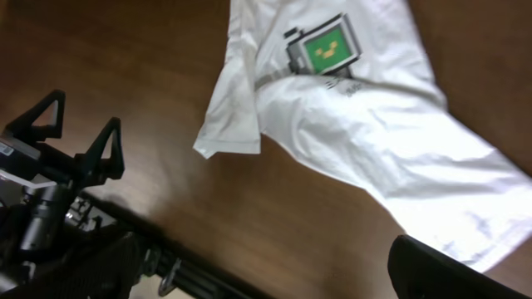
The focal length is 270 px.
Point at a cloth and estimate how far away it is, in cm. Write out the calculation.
Pixel: (326, 85)
Edges: (227, 47), (518, 168)
Span in the image = √((518 − 227)² + (168 − 47)²) = 315 px
Real span ≈ 49.6 cm
Distance = focal length × real span / span in the image = 270 × 49.6 / 315 = 42.5 cm
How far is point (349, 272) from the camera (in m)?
0.431
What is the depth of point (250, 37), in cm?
49.5
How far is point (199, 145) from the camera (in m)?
0.515
